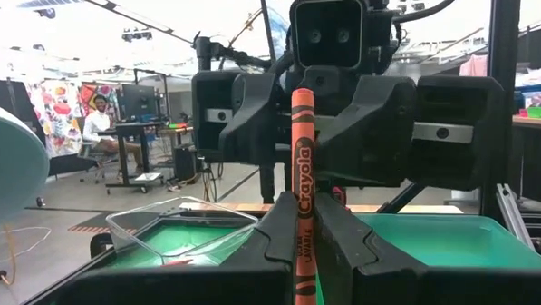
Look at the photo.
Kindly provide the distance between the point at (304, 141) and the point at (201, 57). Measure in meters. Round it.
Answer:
1.07
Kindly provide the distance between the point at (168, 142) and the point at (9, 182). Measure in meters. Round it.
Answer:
4.69
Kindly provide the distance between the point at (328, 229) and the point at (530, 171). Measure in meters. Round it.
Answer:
3.45
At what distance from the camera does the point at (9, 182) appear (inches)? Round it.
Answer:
10
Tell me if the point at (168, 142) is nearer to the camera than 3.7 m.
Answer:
no
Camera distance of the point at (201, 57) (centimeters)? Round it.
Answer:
108
